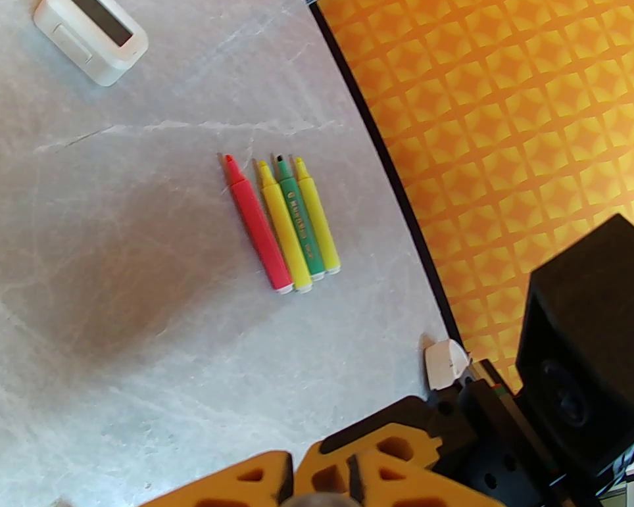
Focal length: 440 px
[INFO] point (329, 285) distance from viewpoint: 0.436 meters
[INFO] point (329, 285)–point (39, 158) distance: 0.294 meters
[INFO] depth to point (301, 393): 0.355 meters
